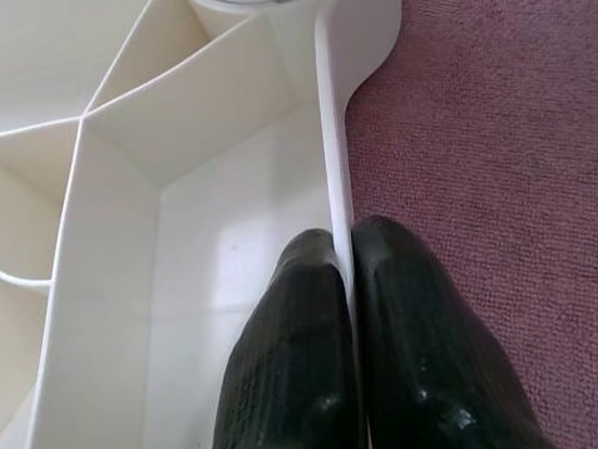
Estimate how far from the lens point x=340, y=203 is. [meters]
Estimated at 0.099 m.

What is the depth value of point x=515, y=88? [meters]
Roughly 0.135 m.

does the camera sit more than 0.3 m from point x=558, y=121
Nope

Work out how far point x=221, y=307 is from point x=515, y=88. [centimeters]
Just about 9.8 cm.

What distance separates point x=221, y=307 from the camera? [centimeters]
Somewhere near 13.7 cm.

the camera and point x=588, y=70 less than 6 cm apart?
Nope

